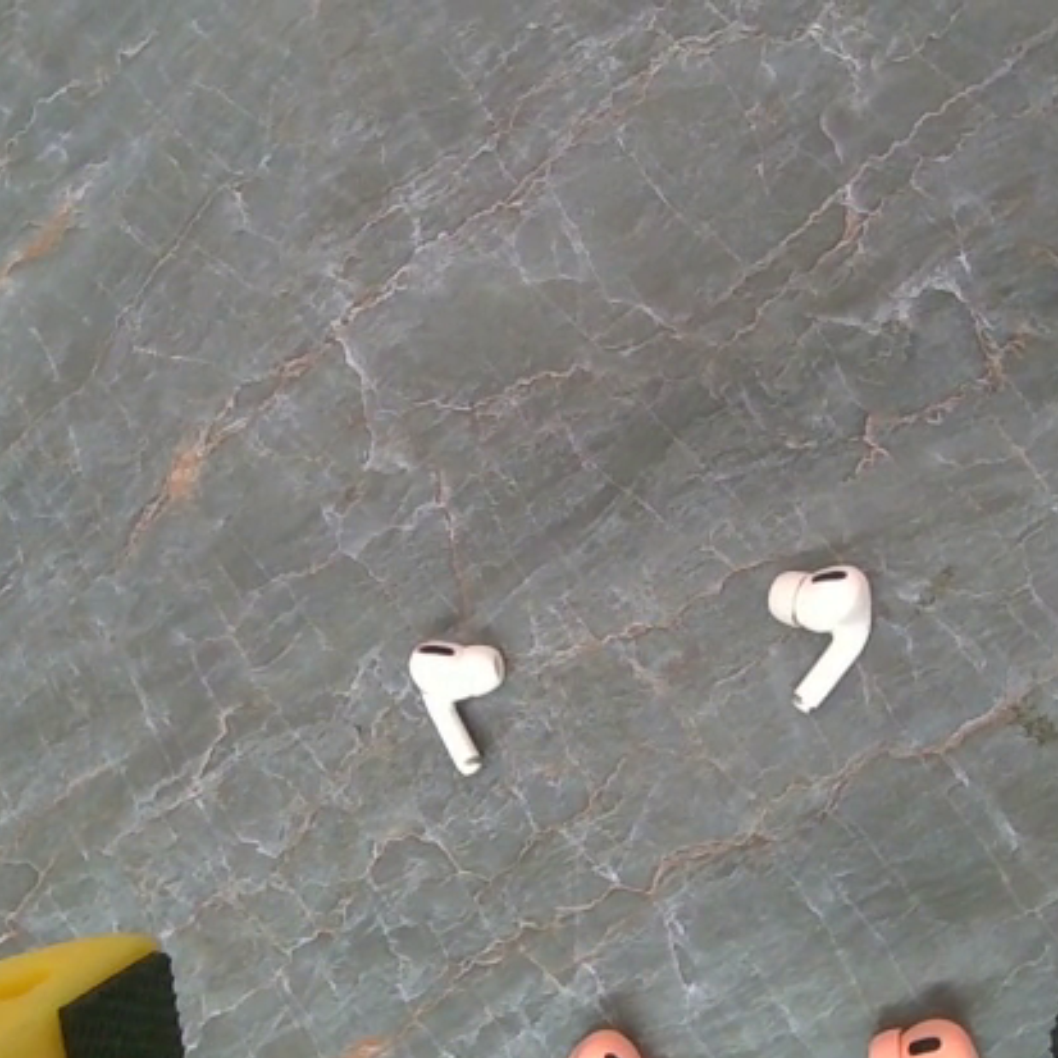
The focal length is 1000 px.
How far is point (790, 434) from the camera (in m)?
0.236
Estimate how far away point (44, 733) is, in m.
0.295
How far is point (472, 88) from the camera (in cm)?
27.3
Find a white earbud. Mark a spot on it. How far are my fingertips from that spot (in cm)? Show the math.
Where the fingertips would meet: pixel (616, 983), depth ≈ 9.3 cm
White earbud: pixel (452, 672), depth ≈ 24.3 cm
Ahead = object depth - fingertip depth = 24.3 - 9.3 = 15.0 cm
Right of the fingertips ≈ -3.9 cm
Down from the fingertips ≈ -1.9 cm
Total distance = √(ahead² + right² + down²) = √(15.0² + (-3.9)² + (-1.9)²) = 15.6 cm
